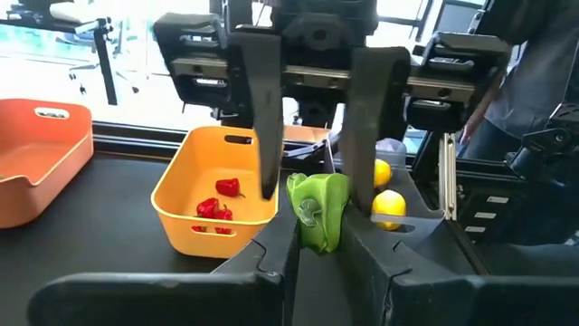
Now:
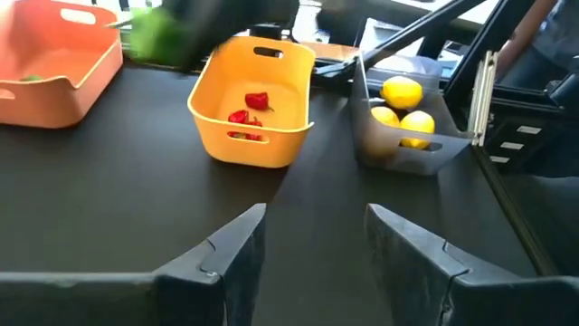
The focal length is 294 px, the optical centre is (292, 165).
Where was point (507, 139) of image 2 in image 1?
[479, 210]
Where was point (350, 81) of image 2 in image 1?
[321, 162]
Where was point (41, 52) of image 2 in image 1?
[8, 147]
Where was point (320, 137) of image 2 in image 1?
hidden
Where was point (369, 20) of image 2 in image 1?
[339, 104]
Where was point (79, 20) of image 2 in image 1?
[52, 116]
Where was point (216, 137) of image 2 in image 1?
[181, 232]
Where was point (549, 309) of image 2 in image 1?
on the gripper
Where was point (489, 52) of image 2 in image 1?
[447, 133]
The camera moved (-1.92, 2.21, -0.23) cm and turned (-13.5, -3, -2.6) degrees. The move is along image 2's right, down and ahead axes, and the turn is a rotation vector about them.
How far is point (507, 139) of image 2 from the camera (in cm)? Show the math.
Same point in image 1: (479, 210)
Lens distortion: small
With the camera's turn undone = (479, 210) rotated by (13.5, 3, 2.6) degrees = (498, 150)
Disparity in y = 150 - 139 = 11 px
Pixels from centre = 150 - 165 = -15 px
Depth = (focal length * move down - pixels from centre * move ahead) / disparity = (294 * 2.21 - (-15) * (-0.23)) / 11 = (649.74 - 3.45) / 11 = 646.29 / 11 = 58.8 cm
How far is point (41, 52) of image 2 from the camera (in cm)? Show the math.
Same point in image 1: (8, 147)
Lens distortion: small
With the camera's turn undone = (8, 147) rotated by (13.5, 3, 2.6) degrees = (27, 65)
Disparity in x = 27 - 41 = -14 px
Pixels from centre = 27 - 292 = -265 px
Depth = (focal length * move right - pixels from centre * move ahead) / disparity = (294 * (-1.92) - (-265) * (-0.23)) / (-14) = (-564.48 - 60.95) / (-14) = -625.43 / (-14) = 44.7 cm
